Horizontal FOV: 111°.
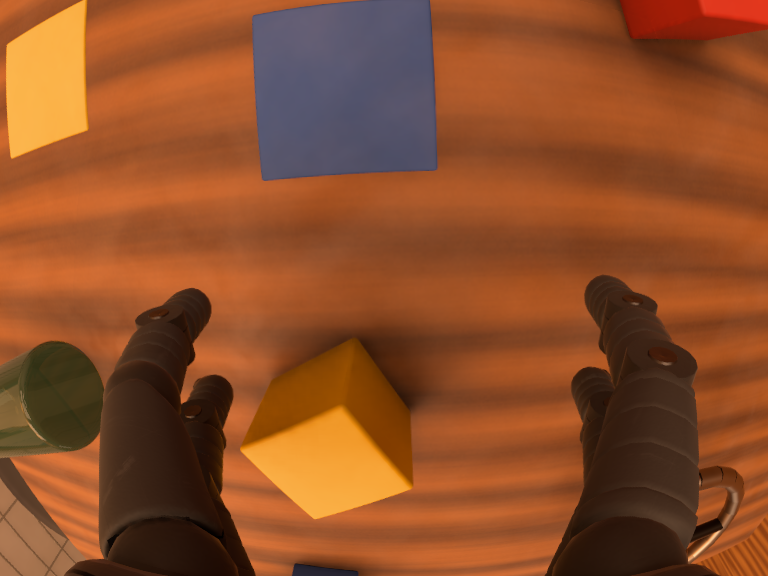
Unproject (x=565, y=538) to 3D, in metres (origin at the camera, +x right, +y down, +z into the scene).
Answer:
(0.043, 0.059, 0.073)

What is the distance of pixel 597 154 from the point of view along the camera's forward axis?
151mm

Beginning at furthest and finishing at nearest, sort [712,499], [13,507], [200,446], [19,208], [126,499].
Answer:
[13,507] > [712,499] > [19,208] > [200,446] > [126,499]

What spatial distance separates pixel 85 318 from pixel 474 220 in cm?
22.4

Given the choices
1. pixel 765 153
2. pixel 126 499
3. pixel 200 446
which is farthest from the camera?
pixel 765 153

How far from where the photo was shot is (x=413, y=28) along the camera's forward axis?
0.443ft

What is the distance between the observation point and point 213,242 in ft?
0.561

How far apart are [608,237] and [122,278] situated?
0.246 m

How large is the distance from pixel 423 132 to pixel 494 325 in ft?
0.308

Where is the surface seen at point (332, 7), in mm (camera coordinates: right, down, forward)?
(-21, -114, 132)

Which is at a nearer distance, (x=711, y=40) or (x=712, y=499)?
(x=711, y=40)

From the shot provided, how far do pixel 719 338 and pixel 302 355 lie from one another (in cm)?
25.0

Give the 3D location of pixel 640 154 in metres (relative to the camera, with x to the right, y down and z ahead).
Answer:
(0.119, -0.062, 0.149)

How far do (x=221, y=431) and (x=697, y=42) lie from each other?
0.273m

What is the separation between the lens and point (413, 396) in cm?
19.8

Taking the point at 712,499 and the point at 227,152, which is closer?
the point at 227,152

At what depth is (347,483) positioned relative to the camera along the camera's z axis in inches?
5.95

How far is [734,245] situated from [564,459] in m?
0.167

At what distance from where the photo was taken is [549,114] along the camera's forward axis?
14.6 centimetres

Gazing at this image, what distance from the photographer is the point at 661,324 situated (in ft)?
0.284

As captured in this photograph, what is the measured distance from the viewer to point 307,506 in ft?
0.520

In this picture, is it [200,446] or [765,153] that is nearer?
[200,446]

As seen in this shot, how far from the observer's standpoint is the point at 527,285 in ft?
0.572
